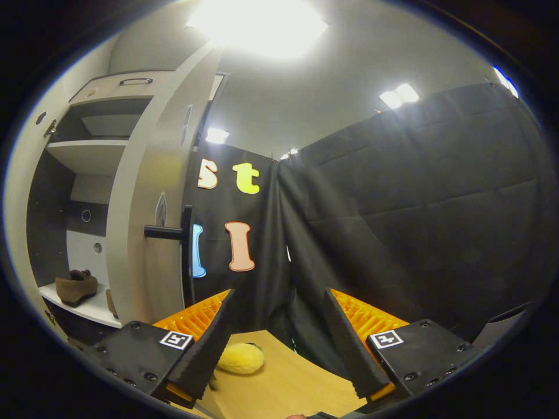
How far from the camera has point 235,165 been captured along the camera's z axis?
131.3 cm

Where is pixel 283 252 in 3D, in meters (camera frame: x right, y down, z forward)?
(0.030, 0.334, 1.236)

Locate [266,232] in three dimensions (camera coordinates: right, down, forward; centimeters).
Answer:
(-8.9, 17.8, 126.1)

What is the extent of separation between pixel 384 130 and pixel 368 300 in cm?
90.4

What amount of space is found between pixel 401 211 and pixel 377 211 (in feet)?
0.39

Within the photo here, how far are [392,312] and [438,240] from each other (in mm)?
390

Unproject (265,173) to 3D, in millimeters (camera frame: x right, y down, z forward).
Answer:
(-114, -325, 1465)

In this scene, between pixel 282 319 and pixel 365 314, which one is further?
pixel 282 319

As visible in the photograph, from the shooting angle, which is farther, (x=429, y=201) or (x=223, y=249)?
(x=223, y=249)

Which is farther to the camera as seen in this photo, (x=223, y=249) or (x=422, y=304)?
(x=223, y=249)

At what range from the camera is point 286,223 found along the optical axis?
1.29m

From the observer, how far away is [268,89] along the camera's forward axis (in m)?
1.09

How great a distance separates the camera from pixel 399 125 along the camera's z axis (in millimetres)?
644

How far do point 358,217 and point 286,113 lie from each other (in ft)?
3.28

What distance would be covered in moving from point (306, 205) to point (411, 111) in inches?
34.33

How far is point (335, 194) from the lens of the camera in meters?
0.95

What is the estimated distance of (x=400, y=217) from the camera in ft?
2.09

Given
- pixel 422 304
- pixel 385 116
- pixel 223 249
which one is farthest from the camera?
pixel 223 249

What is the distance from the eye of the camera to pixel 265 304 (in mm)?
1058

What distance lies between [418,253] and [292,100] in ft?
4.30

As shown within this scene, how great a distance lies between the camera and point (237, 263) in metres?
1.05

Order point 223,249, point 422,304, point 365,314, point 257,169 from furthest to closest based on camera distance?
point 257,169
point 223,249
point 422,304
point 365,314

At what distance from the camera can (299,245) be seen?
1.14 m
